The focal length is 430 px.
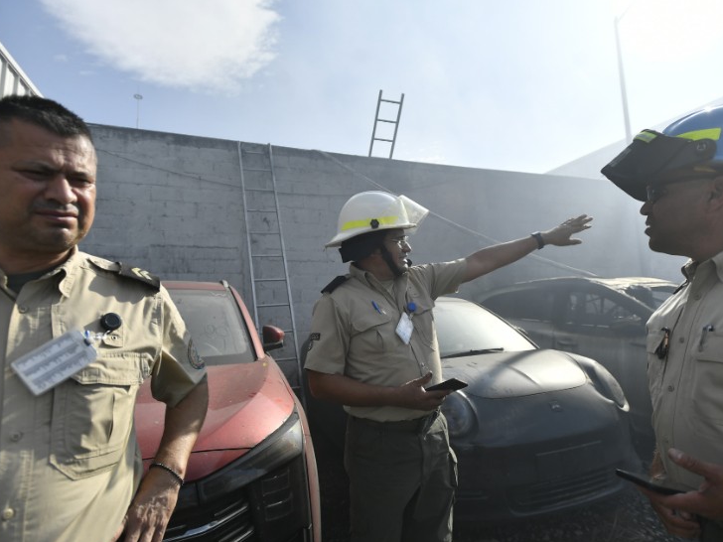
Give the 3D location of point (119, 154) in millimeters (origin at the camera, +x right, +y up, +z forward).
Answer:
(-3084, 1486, 5536)

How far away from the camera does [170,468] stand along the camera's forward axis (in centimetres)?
110

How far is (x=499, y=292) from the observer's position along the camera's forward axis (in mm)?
5459

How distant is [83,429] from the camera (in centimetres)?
93

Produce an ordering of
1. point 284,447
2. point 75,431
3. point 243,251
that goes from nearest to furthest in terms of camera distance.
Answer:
point 75,431, point 284,447, point 243,251

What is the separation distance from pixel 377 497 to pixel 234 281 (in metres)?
4.48

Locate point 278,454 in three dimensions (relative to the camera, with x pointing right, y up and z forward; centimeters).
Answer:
(-30, -66, 154)

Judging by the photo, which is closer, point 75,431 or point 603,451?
point 75,431

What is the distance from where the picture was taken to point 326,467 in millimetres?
3213

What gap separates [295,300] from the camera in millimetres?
5934

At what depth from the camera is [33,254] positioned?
1034 millimetres

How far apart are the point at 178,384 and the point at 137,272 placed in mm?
339

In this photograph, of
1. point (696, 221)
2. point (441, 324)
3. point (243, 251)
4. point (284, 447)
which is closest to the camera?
point (696, 221)

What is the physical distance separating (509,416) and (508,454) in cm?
20

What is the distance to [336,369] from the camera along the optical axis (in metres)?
1.68

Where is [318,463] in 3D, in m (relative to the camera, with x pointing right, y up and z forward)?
(-0.33, -1.49, 3.29)

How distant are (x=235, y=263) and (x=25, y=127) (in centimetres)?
484

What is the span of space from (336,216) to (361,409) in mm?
4801

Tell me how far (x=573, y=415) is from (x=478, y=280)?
15.4 feet

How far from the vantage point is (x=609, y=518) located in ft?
8.20

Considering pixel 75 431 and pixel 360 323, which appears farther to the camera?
pixel 360 323

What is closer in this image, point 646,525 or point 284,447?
point 284,447

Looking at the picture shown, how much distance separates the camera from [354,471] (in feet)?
5.76
